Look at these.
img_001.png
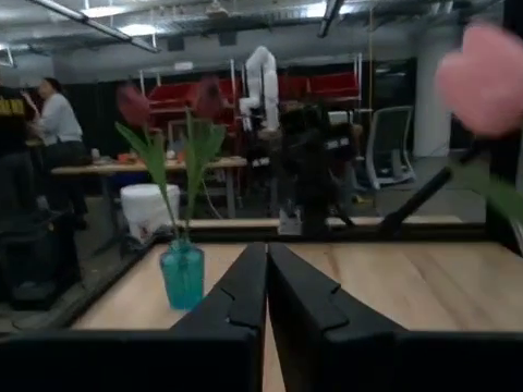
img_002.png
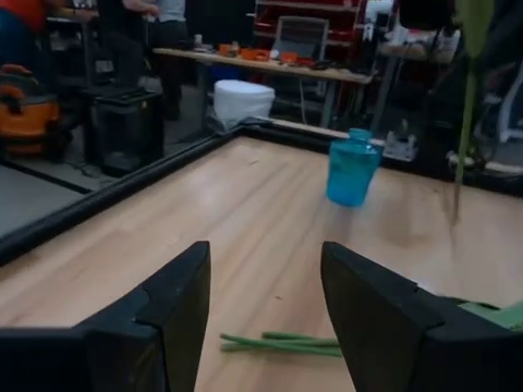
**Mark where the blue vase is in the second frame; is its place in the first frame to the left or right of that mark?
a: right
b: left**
b

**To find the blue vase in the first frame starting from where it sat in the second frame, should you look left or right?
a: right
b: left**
b

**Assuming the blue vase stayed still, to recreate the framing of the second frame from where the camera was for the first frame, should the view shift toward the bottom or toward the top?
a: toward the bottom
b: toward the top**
a

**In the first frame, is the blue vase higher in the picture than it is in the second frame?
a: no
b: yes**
a

